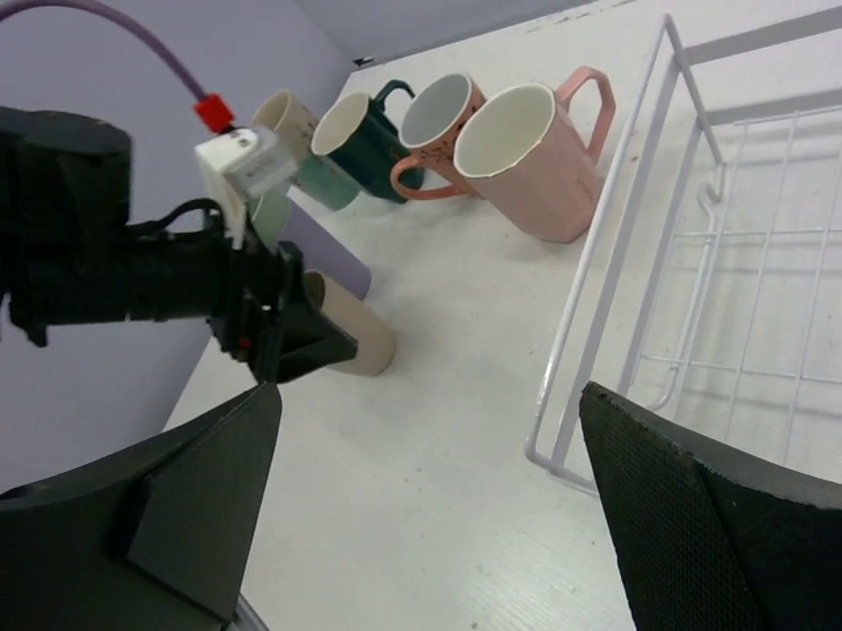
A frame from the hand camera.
> Is the salmon mug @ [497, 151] narrow enough for gripper fingers that max out at 22 cm? True or false?
true
> Starting at the dish rack @ [732, 355] in the picture, would you move down or up to reach the salmon mug?
up
> For a robot that picked up the dish rack @ [732, 355], which way would it carry it to reach the salmon mug, left or right in the frame?
left
